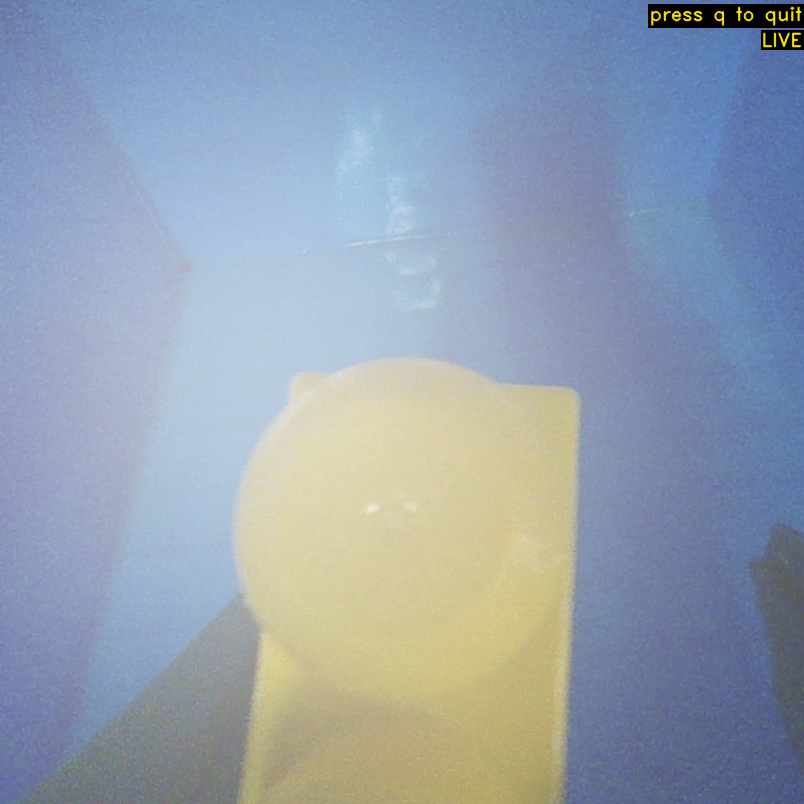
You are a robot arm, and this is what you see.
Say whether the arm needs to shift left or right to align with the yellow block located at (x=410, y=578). left
